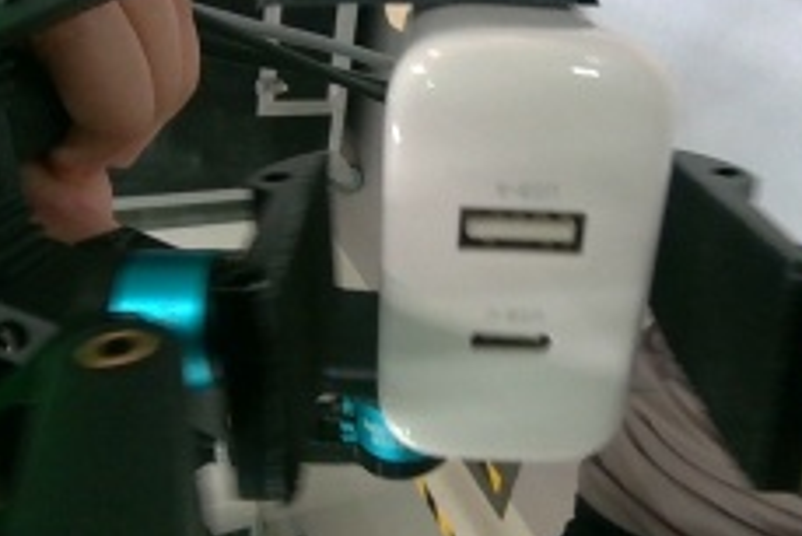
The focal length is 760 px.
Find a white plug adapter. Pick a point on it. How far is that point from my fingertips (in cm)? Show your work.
Where the fingertips would meet: pixel (478, 271), depth ≈ 11.2 cm
White plug adapter: pixel (530, 99), depth ≈ 8.5 cm
Forward = object depth - fingertip depth = 8.5 - 11.2 = -2.7 cm
Right of the fingertips ≈ 0.4 cm
Down from the fingertips ≈ -2.1 cm
Total distance = √(forward² + right² + down²) = √((-2.7)² + 0.4² + (-2.1)²) = 3.4 cm
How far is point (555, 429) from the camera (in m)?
0.098
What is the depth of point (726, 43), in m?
0.325
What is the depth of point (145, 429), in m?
0.061
